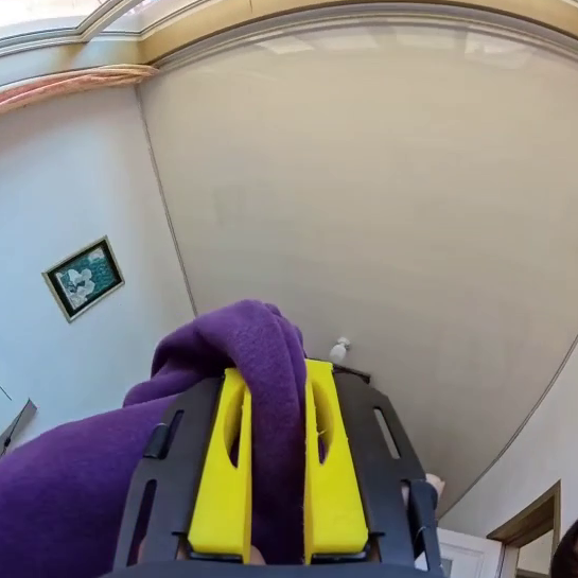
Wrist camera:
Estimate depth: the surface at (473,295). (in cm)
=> ~159.3 centimetres
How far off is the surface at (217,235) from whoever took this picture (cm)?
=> ~234.3 centimetres
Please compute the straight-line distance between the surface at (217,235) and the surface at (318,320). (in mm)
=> ~1030 millimetres
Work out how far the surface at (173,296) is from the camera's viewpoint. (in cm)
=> ~262.2 centimetres
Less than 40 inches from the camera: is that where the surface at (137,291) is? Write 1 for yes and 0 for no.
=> 0
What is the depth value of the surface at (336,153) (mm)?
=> ~1646 millimetres
